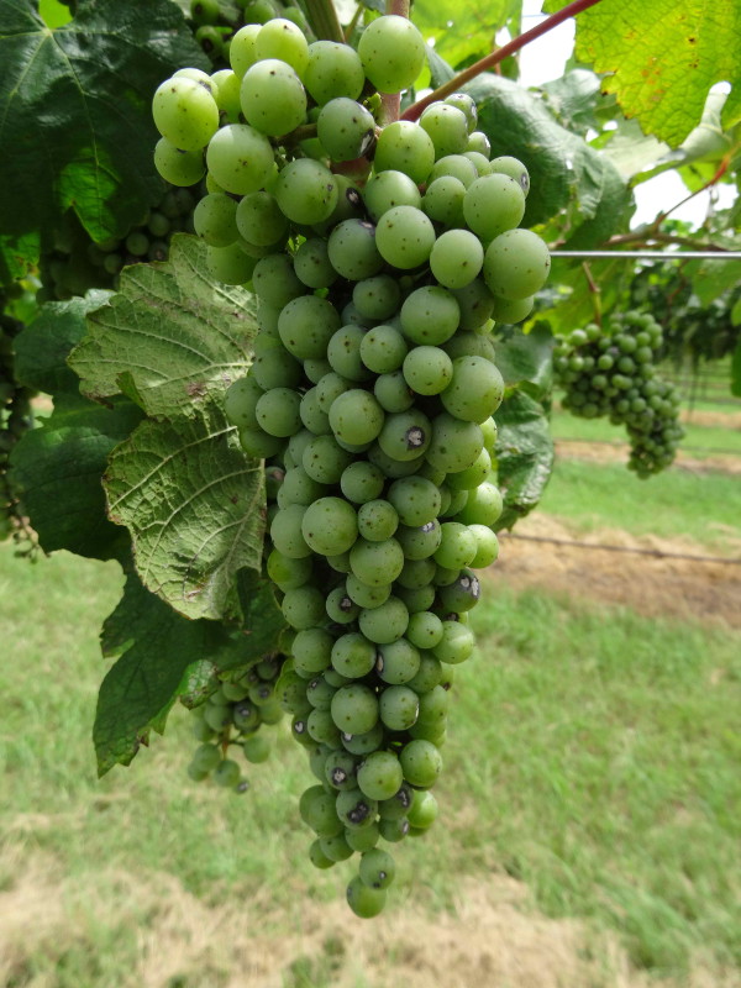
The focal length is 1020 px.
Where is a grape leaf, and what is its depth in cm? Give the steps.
Pixel: (68, 440)
Endpoints: (56, 304), (78, 553)
Apparent size = √((78 − 56)² + (553 − 304)²) = 250 px
True size ≈ 6.6 cm
Distance = focal length × true size / apparent size = 1020 × 6.6 / 250 = 26.9 cm
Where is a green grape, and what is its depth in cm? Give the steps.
Pixel: (392, 53)
Endpoints: (388, 15), (395, 92)
Apparent size = √((395 − 388)² + (92 − 15)²) = 77 px
True size ≈ 1.5 cm
Distance = focal length × true size / apparent size = 1020 × 1.5 / 77 = 19.9 cm
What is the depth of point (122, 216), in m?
0.30
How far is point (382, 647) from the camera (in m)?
0.21
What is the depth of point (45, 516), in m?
0.27
